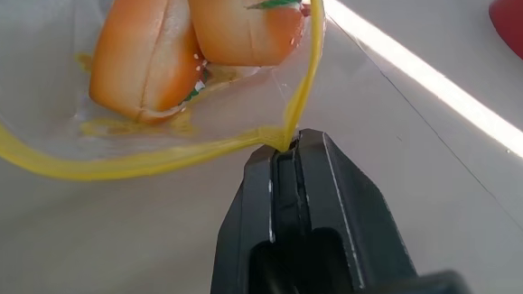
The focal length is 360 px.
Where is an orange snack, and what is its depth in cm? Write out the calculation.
Position in the image: (147, 66)
Edge pixels: (102, 30), (203, 63)
Size in the image = √((203 − 102)² + (63 − 30)²) = 106 px
Physical size ≈ 4.6 cm
Depth = focal length × physical size ÷ size in the image = 360 × 4.6 ÷ 106 = 15.6 cm
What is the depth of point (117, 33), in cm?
15.3
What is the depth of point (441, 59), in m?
0.308
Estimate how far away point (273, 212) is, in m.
0.067
